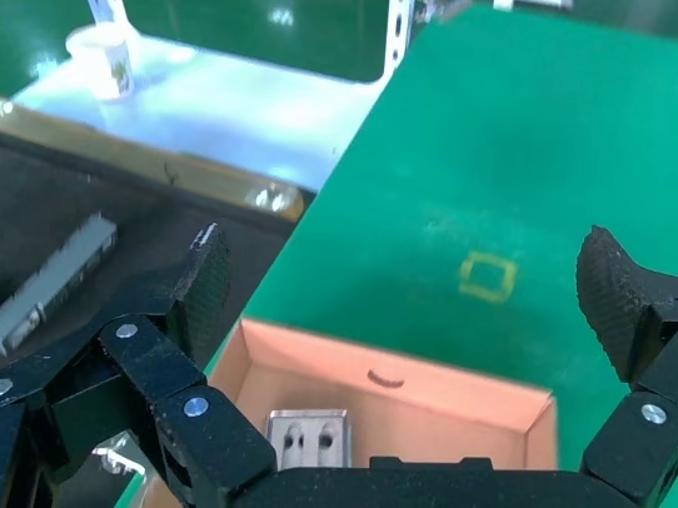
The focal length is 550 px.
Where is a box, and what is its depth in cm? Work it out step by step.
Location: (433, 413)
Edges: (213, 369), (556, 454)
Size in the image = √((556 - 213)² + (454 - 369)²) = 353 px
Real size ≈ 19.9 cm
Distance from the camera = focal length · real size / size in the image = 550 · 19.9 / 353 = 31.0 cm
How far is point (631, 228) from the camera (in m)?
0.446
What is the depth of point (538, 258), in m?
0.423
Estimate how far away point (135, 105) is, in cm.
73.6
